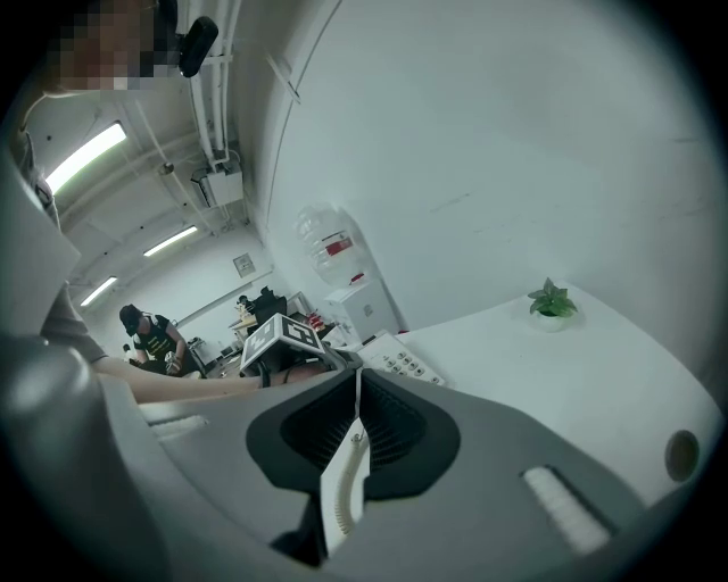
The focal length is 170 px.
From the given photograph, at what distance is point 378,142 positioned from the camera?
0.564 metres

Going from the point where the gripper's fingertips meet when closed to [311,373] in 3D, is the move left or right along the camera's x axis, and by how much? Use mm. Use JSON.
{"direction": "left", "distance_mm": 56}

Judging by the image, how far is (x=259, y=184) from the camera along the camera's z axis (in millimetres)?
2091

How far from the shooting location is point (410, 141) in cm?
47.6

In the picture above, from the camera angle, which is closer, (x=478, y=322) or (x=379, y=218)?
(x=478, y=322)

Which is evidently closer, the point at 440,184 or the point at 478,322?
the point at 478,322

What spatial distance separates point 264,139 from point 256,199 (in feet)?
5.235

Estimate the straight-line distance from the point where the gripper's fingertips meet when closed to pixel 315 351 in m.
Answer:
0.107

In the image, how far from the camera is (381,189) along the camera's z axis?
682mm

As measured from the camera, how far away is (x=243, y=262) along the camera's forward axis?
4.087 meters

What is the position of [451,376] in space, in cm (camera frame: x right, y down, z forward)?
(17.5, 17.5, 28.6)

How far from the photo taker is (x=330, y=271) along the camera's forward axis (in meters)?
0.931

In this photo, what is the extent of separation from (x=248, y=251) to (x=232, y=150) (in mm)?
2922

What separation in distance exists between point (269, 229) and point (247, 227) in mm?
2064

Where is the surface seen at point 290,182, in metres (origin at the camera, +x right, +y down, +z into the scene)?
(-0.605, -0.903, 1.311)

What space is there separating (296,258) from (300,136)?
5.137 feet

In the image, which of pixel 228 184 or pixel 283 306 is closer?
pixel 283 306

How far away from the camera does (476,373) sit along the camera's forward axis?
0.263m

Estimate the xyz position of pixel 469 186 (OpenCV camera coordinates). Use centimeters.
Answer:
(32.7, -29.7, 42.4)

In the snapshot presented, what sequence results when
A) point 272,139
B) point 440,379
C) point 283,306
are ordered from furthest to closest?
1. point 283,306
2. point 272,139
3. point 440,379

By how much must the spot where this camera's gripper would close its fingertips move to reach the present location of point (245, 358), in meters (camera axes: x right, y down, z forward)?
(-0.134, 0.036, 0.072)

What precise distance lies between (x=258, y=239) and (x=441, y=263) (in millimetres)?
4959

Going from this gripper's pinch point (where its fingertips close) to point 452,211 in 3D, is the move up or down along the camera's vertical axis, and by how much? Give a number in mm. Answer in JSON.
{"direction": "up", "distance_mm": 299}

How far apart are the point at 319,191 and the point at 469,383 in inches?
48.29

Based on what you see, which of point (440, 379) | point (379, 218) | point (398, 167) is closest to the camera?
point (440, 379)

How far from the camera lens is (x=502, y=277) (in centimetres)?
46.8

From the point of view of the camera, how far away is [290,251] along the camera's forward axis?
2306 mm
